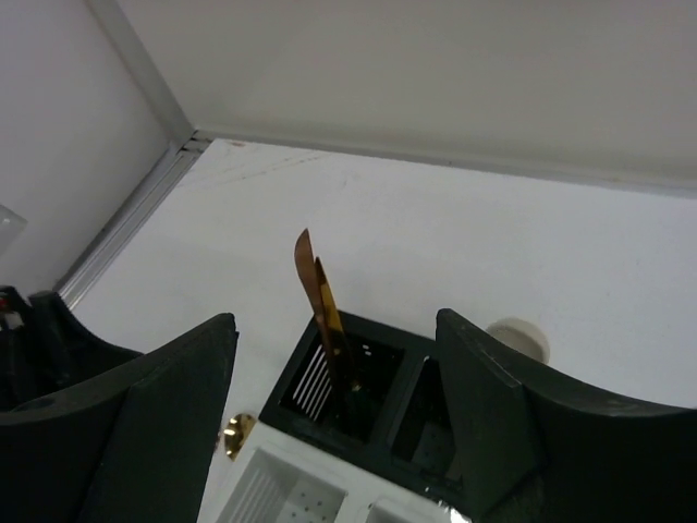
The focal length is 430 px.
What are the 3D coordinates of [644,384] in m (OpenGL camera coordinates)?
(0.277, -0.113, -0.402)

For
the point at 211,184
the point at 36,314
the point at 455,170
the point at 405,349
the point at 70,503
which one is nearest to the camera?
the point at 70,503

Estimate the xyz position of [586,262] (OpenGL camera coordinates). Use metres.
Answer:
(0.270, 0.003, -0.490)

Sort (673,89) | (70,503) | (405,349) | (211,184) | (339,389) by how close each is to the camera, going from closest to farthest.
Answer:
(70,503) → (405,349) → (339,389) → (673,89) → (211,184)

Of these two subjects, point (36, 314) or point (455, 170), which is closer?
point (36, 314)

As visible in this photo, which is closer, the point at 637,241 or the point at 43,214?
the point at 637,241

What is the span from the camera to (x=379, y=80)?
58.8 centimetres

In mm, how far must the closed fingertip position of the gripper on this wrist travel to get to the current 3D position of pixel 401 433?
193

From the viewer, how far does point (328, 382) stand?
0.38m

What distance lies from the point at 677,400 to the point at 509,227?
9.79 inches

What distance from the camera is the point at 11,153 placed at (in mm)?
620

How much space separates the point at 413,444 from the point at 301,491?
9.9 cm

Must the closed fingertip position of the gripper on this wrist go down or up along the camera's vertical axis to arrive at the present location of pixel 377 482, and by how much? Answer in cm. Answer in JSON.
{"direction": "down", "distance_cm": 12.3}

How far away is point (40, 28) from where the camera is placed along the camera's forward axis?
627mm

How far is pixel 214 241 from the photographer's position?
62.6 centimetres

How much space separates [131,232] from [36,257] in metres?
0.15

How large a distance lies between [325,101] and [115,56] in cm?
39.9

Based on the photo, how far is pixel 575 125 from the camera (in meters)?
0.54

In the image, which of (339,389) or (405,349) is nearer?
(405,349)

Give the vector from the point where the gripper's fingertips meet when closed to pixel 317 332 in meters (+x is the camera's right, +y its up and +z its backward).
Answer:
(-0.022, -0.037, -0.205)

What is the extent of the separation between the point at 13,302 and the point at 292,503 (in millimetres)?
267

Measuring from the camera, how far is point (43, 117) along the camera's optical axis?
652mm

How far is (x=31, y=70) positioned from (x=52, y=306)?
0.56 m

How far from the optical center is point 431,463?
0.37 meters

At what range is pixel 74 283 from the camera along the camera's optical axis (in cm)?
64.4

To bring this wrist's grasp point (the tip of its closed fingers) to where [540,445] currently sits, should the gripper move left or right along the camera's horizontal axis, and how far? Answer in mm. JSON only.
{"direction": "right", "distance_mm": 35}

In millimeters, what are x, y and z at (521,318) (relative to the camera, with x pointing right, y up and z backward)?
(185, -58, -464)
